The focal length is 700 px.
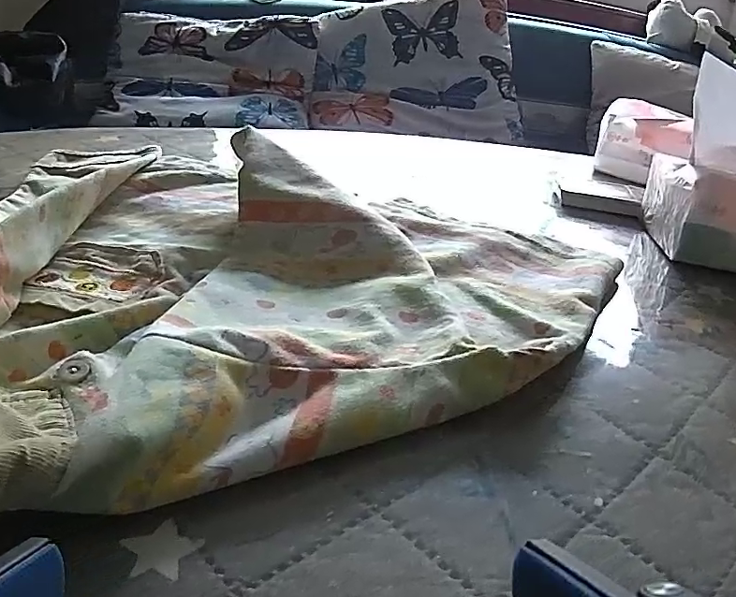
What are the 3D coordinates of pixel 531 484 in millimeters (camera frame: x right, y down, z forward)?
(60, 65, 239)

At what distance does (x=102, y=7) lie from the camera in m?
1.797

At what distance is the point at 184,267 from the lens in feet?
1.203

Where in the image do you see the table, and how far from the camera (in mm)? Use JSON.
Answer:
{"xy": [710, 479], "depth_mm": 248}

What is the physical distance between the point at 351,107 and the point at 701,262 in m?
1.553

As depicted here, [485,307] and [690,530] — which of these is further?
[485,307]

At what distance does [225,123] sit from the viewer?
1760mm

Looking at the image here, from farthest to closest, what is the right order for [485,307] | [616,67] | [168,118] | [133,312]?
[616,67], [168,118], [485,307], [133,312]

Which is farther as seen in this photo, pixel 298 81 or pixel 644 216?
pixel 298 81

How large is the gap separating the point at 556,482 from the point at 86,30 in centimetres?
199.0

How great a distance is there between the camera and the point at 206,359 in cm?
24.2

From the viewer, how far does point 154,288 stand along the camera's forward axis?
341 millimetres

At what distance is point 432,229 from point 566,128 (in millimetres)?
1773

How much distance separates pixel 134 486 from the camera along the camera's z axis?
0.649 feet

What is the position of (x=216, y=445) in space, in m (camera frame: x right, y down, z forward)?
(-0.050, 0.049, 0.224)

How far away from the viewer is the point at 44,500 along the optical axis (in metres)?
0.178

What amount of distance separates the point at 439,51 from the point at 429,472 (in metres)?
1.834

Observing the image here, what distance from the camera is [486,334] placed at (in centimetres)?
31.8

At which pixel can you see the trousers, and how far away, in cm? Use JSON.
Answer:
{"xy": [213, 329], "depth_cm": 26.0}
